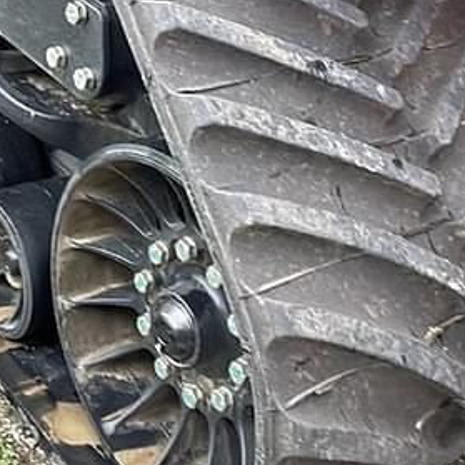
Input: depth from camera for the rubber track at x=292, y=69
[a] 1.22 meters [b] 2.06 meters [c] 3.48 meters
Output: b
Input: How much greater is the camera distance to the spot at pixel x=5, y=405 than to the spot at pixel x=370, y=82?
[a] 1.04 meters [b] 1.71 meters [c] 0.63 meters [d] 0.38 meters
Output: c
Input: Estimate the distance between the camera and the black rubber roller at x=14, y=257.
[a] 12.70 meters [b] 2.76 meters [c] 4.59 meters [d] 7.64 meters
Output: b
Input: Along the viewing direction, how far away is the spot at pixel x=279, y=95?
[a] 2.06 meters [b] 4.34 meters [c] 19.31 meters [d] 9.15 meters
Output: a
